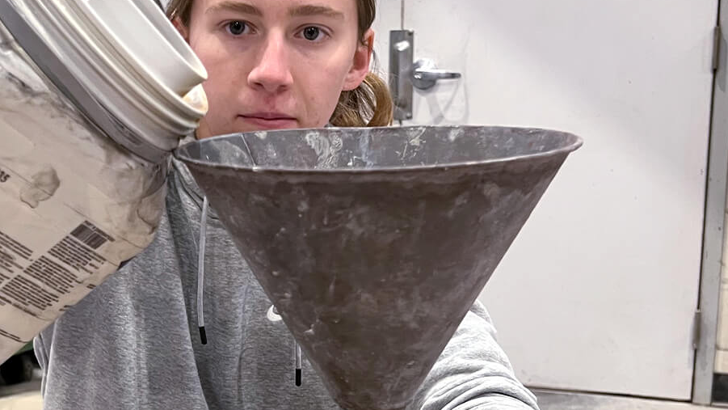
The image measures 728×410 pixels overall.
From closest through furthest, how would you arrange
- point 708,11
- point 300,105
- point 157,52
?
point 157,52 < point 300,105 < point 708,11

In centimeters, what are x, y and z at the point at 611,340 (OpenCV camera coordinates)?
(74, 41, 287)

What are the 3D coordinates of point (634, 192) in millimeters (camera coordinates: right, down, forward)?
(782, -37, 2775)

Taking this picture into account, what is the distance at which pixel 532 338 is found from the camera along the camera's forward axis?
2910 mm

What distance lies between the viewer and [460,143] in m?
0.76

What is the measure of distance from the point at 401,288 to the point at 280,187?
11cm

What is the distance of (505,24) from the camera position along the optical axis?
9.00 feet

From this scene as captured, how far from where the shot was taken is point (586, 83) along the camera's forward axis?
8.98 feet

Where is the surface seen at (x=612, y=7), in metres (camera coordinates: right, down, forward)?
(0.70, -0.57, 2.68)

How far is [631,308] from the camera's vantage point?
2.84 m

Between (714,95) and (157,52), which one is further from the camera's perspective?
(714,95)

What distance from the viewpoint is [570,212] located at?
2.81 metres

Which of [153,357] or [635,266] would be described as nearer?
[153,357]

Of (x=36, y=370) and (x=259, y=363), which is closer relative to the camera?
(x=259, y=363)

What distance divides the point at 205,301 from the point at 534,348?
2042 millimetres

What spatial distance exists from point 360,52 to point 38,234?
62 centimetres

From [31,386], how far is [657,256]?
202cm

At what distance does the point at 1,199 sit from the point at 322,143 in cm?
28

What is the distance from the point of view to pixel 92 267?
0.64 m

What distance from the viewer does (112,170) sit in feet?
1.94

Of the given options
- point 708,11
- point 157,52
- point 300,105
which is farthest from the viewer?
point 708,11

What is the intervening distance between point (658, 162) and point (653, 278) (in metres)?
0.35

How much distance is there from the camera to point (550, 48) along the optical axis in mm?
2732
